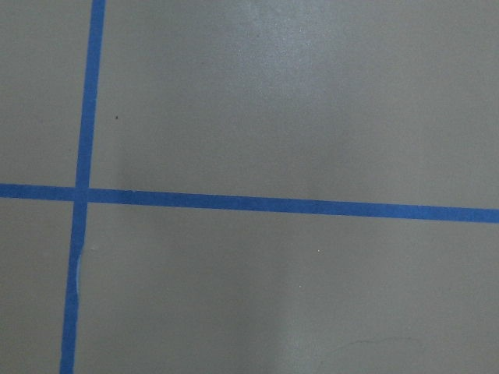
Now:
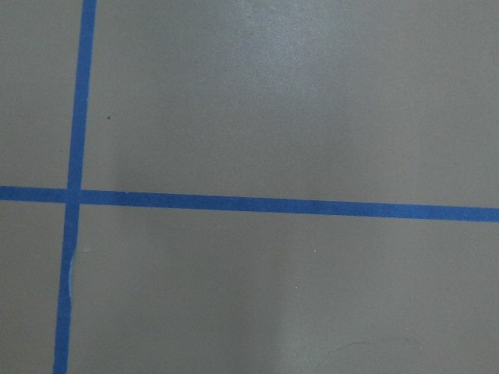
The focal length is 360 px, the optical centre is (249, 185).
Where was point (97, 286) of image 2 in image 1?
[104, 283]
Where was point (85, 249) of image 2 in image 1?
[92, 247]
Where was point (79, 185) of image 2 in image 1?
[87, 184]
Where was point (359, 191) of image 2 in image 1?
[362, 191]
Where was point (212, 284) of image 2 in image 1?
[217, 282]
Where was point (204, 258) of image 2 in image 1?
[210, 256]
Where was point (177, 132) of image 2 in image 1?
[184, 132]
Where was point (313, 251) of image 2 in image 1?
[317, 250]
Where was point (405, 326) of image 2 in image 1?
[407, 326]
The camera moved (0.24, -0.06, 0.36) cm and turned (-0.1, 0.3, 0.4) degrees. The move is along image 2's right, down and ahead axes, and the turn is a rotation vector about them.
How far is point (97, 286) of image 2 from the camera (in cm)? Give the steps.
Same point in image 1: (104, 283)
Lens distortion: small
With the camera's turn undone = (104, 283) rotated by (0.1, -0.3, -0.4) degrees = (103, 284)
Disparity in x = 103 − 97 = 6 px, too small to triangulate
Depth by eye ≈ 25.2 cm
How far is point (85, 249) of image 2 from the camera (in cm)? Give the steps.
Same point in image 1: (92, 247)
Lens distortion: small
With the camera's turn undone = (92, 247) rotated by (0.1, -0.3, -0.4) degrees = (90, 248)
Disparity in x = 90 − 85 = 5 px, too small to triangulate
Depth by eye ≈ 25.3 cm
